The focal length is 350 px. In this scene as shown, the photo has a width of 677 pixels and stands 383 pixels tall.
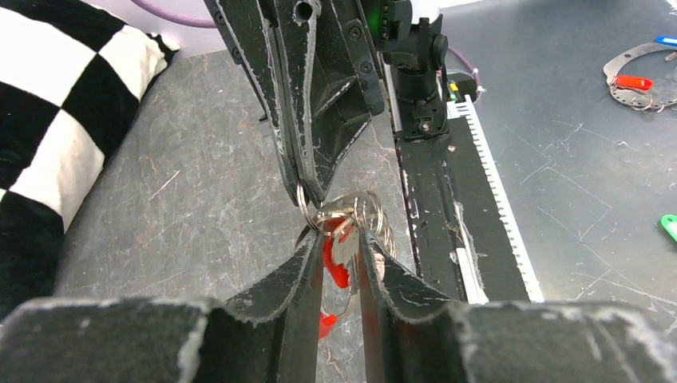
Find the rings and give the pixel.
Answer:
[362,211]

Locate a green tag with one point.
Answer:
(670, 227)

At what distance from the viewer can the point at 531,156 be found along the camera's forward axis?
0.478 m

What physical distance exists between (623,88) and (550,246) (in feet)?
0.977

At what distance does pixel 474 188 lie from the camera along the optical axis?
465 millimetres

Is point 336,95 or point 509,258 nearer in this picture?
point 336,95

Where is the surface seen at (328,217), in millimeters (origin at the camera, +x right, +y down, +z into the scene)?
(-7, 10, 146)

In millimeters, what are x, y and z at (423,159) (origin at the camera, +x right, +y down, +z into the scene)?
(117, -48, 508)

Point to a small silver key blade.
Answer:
(345, 246)

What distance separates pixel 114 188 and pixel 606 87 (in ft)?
2.675

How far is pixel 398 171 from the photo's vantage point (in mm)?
508

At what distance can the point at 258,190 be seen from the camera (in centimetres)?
53.4

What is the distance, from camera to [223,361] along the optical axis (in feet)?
0.121

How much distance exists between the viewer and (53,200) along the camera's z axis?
47.7 centimetres

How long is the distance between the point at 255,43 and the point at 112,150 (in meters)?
0.615

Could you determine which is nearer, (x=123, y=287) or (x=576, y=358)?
(x=576, y=358)

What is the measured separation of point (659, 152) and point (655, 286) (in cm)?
19.1

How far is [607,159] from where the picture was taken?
45.3 centimetres

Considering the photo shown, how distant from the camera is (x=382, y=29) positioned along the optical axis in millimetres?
286

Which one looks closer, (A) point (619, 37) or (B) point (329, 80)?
(B) point (329, 80)
